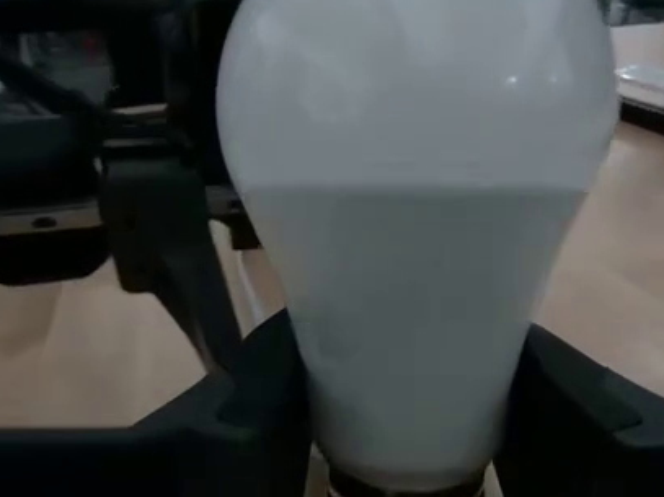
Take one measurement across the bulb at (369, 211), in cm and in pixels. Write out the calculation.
Real size ≈ 4.1 cm
Opposite edges: (248, 211), (575, 211)
Size in the image = 575 - 248 = 327 px
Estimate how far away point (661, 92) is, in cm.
61.0
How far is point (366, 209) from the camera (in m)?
0.06
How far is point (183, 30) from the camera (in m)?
0.15
